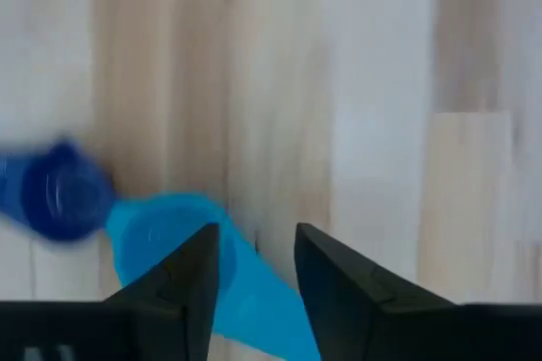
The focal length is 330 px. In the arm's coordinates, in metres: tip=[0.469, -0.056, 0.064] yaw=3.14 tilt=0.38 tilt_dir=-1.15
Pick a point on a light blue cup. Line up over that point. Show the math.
Light blue cup: pixel (260, 312)
Where the gripper would land: (270, 216)
Offset right in the picture: about -0.004 m
Offset up in the picture: about -0.042 m
Picture right, in the arm's axes = (cos(yaw), sin(yaw)) = (cos(3.14), sin(3.14)) = (-1.000, 0.002)
Picture up, in the arm's axes = (-sin(yaw), cos(yaw)) = (-0.002, -1.000)
Move = offset right * picture right + offset up * picture up = -0.004 * (-1.000, 0.002) + (-0.042) * (-0.002, -1.000) = (0.004, 0.042) m
Target = tip + move = (0.469, -0.056) + (0.004, 0.042) = (0.473, -0.014) m
Length of the move = sqrt(0.004^2 + 0.042^2) = 0.042 m
Already lined up (within 0.02 m)? 0.042 >= 0.02, so no
